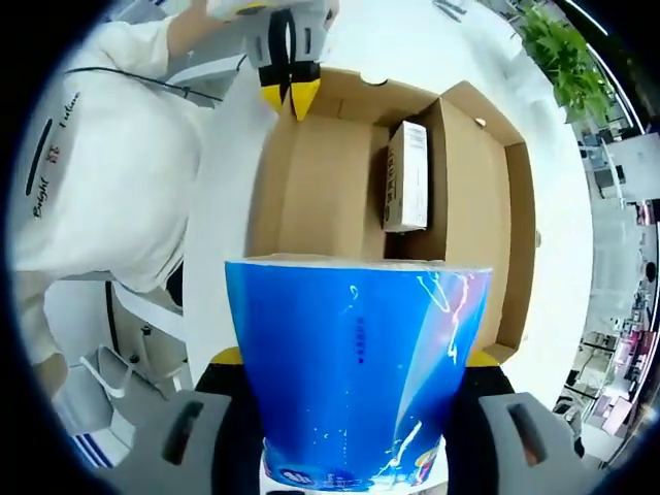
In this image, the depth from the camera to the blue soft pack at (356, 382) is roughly 5.9 centimetres.
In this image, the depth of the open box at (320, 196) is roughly 24.3 centimetres.
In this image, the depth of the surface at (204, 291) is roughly 22.0 centimetres.
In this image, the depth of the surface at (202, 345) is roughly 21.7 centimetres.
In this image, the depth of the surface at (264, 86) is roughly 14.6 centimetres.
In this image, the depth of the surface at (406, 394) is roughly 5.8 centimetres.
